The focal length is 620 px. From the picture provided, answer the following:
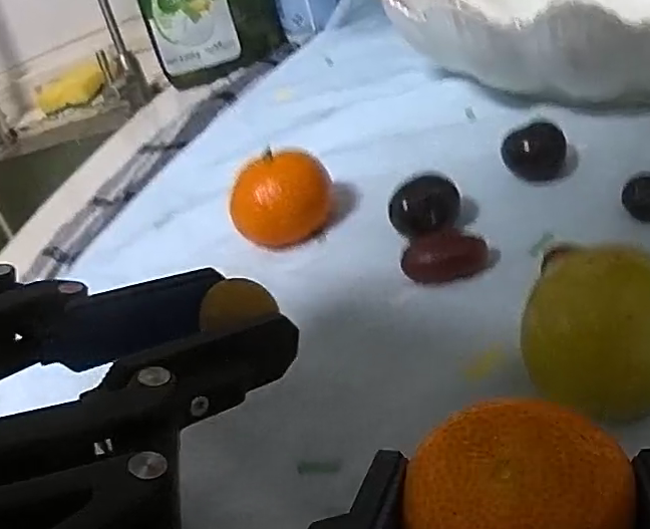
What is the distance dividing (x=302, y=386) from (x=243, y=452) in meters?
0.030

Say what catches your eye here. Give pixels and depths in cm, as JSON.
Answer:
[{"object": "yellow-green fruit", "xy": [607, 332], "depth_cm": 13.8}, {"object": "white scalloped bowl", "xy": [612, 49], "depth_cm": 23.8}, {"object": "red grape", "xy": [443, 255], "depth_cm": 21.9}, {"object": "mandarin", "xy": [281, 197], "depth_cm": 26.2}, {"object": "big orange", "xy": [519, 508], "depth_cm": 8.9}]

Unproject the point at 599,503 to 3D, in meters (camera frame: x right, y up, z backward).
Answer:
(0.043, -0.039, -0.088)

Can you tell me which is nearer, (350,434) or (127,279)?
(350,434)

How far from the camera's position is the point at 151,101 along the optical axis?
560mm

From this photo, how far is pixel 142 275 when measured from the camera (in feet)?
0.956

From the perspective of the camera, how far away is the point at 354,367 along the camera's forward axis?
0.670 feet

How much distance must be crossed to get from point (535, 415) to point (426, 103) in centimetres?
26.6

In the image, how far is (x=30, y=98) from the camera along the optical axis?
0.770 m

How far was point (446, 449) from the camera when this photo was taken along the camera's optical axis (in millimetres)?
104

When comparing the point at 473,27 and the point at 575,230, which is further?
the point at 473,27

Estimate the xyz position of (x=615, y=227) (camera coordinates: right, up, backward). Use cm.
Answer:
(10.9, 1.5, -21.6)

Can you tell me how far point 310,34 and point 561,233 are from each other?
0.363 meters

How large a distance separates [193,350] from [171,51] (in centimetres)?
44.8

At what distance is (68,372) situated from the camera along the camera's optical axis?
0.252 m

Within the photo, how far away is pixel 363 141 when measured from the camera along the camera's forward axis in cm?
32.9

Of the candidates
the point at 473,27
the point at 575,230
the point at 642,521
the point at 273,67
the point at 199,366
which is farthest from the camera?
the point at 273,67

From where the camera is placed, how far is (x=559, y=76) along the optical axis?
0.270m
